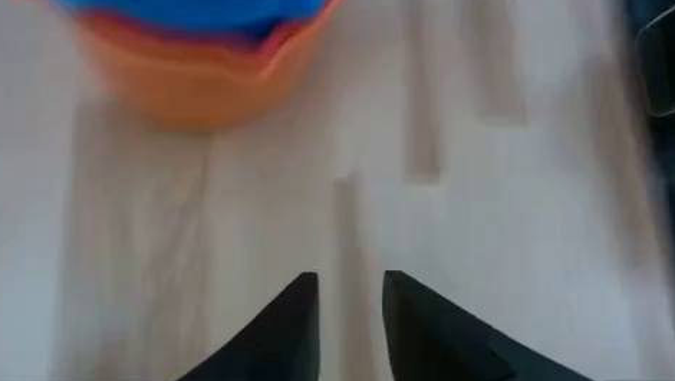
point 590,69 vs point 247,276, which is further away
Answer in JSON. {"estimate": "point 590,69"}
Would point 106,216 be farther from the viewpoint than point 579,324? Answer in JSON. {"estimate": false}
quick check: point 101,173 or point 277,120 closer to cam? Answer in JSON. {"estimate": "point 101,173"}
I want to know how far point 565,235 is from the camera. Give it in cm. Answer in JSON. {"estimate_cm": 19.2}
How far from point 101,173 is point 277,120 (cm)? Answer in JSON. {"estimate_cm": 6.3}
